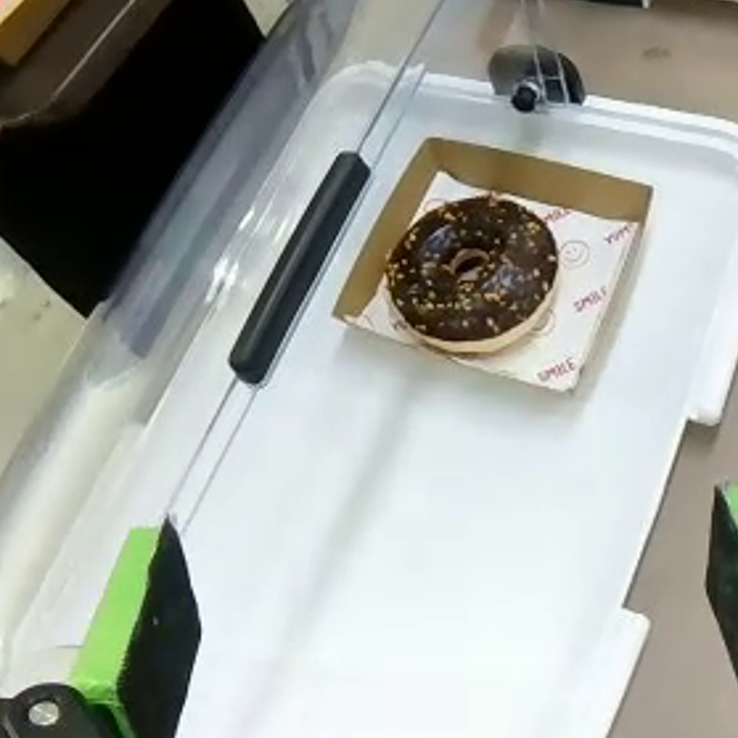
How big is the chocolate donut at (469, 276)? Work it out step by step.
Actual span ≈ 9.4 cm
Edges: (413, 334), (533, 214)
Span in pixels = sqrt((533 - 413)^2 + (334 - 214)^2) = 170 px
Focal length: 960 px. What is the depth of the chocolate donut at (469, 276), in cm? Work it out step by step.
Depth = focal length * actual span / span in pixels = 960 * 9.4 / 170 = 53.1 cm
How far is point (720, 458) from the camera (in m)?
0.457
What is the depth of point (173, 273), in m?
0.378
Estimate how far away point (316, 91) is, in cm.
40.5
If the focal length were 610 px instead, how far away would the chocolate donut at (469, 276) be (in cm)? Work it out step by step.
Depth = focal length * actual span / span in pixels = 610 * 9.4 / 170 = 33.7 cm
